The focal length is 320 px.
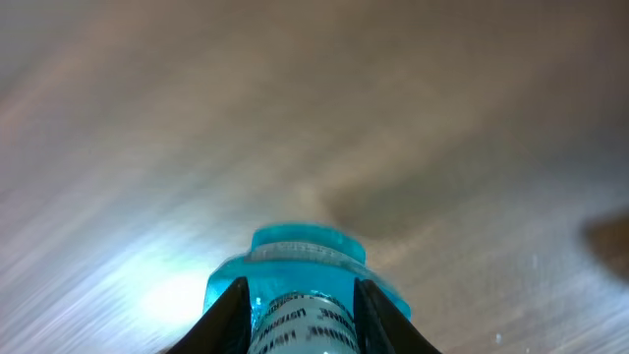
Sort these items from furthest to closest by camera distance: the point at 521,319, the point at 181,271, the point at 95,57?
the point at 95,57
the point at 181,271
the point at 521,319

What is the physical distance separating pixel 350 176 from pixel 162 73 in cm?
20.4

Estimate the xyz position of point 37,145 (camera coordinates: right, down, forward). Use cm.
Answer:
(-29.0, -3.3, 33.4)

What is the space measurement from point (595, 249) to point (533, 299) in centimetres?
5.6

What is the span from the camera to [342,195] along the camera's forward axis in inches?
10.45

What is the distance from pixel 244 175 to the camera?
28.4 cm

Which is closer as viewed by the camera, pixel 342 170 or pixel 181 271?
pixel 342 170

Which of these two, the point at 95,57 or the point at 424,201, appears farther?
the point at 95,57

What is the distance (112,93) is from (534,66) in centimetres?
37.3

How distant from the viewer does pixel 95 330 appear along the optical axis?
1.040 ft

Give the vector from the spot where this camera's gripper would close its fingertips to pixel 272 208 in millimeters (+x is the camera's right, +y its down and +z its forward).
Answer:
(-34, -6, 183)

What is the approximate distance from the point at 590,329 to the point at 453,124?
0.176 metres

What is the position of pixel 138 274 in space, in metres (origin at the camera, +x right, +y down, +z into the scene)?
(-0.168, 0.096, 0.307)

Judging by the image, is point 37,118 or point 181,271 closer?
point 181,271

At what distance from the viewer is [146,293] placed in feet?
1.000

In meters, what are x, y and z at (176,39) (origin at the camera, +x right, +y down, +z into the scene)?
(-0.128, -0.129, 0.300)

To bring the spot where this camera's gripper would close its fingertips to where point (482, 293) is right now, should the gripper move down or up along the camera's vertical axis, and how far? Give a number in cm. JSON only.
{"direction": "down", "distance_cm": 5.5}

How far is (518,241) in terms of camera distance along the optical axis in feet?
0.778

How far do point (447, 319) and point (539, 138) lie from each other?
0.504 ft

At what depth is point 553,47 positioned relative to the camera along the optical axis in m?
0.233

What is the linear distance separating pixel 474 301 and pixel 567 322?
0.064 meters

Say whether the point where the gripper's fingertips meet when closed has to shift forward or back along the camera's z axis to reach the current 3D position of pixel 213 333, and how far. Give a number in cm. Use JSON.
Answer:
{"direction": "back", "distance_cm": 3.4}

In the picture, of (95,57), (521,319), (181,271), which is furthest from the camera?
(95,57)

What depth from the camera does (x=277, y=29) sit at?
0.278 m

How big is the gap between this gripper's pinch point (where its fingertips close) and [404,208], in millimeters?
177

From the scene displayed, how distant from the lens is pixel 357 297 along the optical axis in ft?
0.290

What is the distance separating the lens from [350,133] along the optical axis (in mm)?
265
